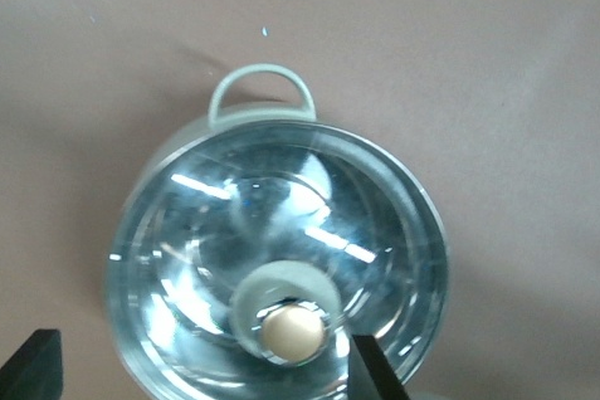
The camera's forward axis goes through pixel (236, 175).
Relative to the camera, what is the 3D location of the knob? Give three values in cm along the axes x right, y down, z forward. (3.4, 9.0, 28.0)
